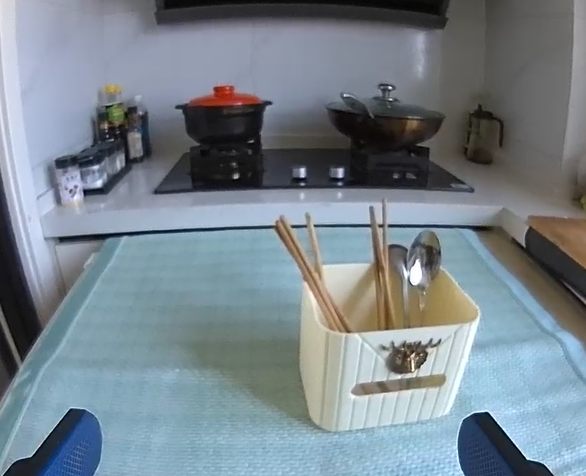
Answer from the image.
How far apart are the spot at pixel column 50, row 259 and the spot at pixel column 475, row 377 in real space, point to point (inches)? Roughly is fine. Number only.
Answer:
34
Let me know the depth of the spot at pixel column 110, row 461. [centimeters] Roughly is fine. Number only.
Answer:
35
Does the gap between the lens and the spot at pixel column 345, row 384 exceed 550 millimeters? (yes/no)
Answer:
No
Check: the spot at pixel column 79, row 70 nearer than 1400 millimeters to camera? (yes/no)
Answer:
Yes
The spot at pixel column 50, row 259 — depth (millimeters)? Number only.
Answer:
856
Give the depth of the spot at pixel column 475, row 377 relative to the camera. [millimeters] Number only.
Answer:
468
